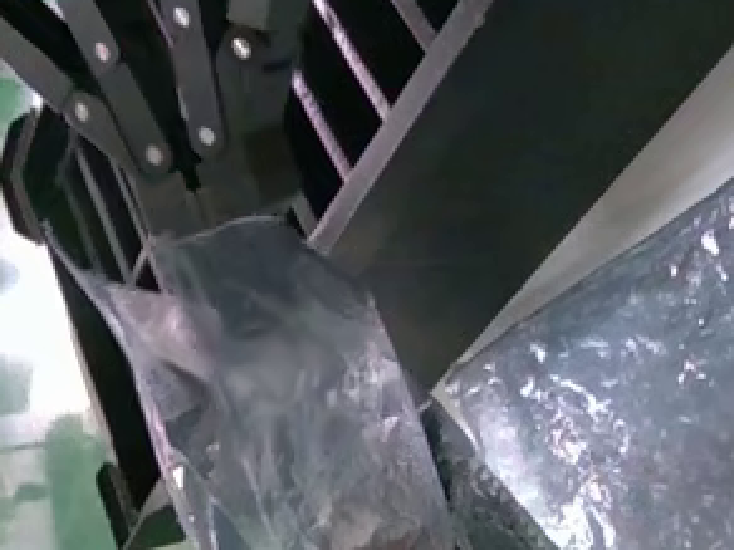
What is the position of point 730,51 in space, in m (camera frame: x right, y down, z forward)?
(0.154, -0.095, 0.428)

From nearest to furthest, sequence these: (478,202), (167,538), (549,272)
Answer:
(478,202) → (549,272) → (167,538)

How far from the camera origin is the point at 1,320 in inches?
162.67

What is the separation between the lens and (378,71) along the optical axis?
44.1cm

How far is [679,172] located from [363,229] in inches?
5.84

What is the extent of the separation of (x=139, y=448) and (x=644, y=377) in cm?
32.4

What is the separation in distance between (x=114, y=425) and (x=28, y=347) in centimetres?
345.3

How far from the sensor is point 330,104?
0.477m

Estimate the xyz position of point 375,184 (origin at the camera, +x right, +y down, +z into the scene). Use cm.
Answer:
(0.3, -3.6, 39.4)

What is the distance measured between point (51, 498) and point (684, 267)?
3.746 m

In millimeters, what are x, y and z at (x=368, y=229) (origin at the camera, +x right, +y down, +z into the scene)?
(0, -19, 419)

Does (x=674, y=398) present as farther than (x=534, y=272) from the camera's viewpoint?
No

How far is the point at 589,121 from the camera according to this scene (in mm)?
427

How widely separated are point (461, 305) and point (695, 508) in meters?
0.153

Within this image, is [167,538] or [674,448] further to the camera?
[167,538]

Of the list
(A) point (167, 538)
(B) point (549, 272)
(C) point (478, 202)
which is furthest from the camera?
(A) point (167, 538)

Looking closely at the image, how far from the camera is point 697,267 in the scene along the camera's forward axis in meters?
0.437

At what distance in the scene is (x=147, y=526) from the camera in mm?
584

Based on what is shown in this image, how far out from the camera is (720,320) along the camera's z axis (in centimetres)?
42.9

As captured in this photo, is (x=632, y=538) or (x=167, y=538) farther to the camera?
(x=167, y=538)

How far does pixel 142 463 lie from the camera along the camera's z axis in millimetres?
614

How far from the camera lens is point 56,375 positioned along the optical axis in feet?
11.989

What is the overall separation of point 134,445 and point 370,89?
0.307 meters
